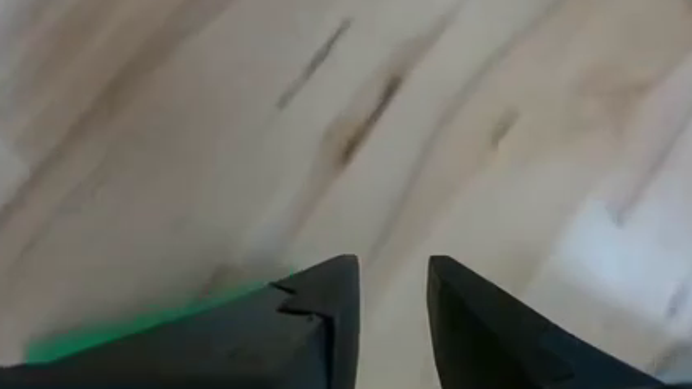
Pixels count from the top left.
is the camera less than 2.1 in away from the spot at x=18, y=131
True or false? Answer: False
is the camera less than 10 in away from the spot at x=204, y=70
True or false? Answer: True
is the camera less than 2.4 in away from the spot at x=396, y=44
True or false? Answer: False
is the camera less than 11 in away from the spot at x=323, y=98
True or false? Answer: True
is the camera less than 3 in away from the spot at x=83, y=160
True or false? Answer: False
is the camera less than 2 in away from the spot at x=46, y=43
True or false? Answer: False
